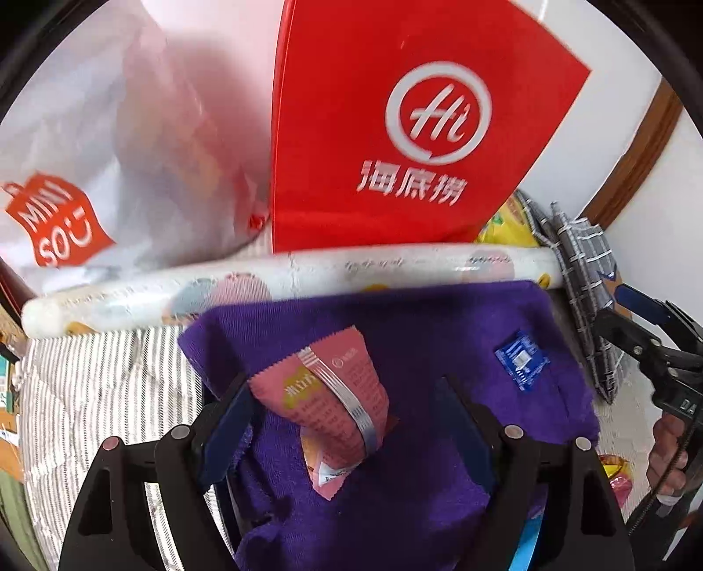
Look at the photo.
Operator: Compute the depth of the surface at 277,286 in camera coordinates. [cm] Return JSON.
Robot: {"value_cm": 17.5}
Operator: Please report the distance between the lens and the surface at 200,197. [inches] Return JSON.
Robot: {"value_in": 6.3}
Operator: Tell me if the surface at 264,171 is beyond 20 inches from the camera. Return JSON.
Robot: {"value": false}
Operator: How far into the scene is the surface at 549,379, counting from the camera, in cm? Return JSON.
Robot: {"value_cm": 21.7}
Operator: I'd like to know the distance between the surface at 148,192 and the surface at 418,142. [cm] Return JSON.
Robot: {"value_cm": 18.5}
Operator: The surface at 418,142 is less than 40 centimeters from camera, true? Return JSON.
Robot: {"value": true}
